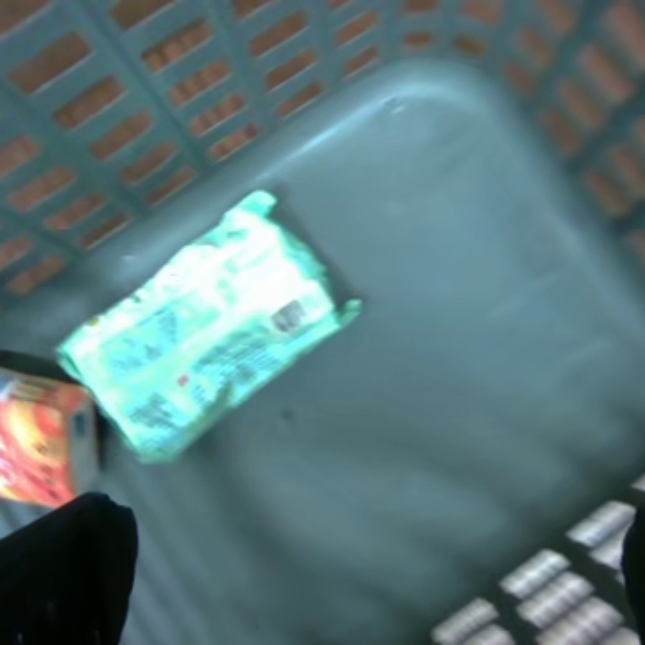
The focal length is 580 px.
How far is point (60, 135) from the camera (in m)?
0.215
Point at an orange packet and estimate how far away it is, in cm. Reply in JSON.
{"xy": [2, 423], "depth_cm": 24.4}
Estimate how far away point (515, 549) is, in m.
0.271
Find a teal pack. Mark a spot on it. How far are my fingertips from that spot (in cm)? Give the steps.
Where the fingertips would meet: at (367, 529), depth ~ 9.5 cm
Teal pack: at (233, 310), depth ~ 26.5 cm
Forward = object depth - fingertip depth = 26.5 - 9.5 = 17.0 cm
Right of the fingertips ~ -6.3 cm
Down from the fingertips ~ -4.0 cm
Total distance = sqrt(forward**2 + right**2 + down**2) = sqrt(17.0**2 + (-6.3)**2 + (-4.0)**2) = 18.6 cm
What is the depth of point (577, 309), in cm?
29.1
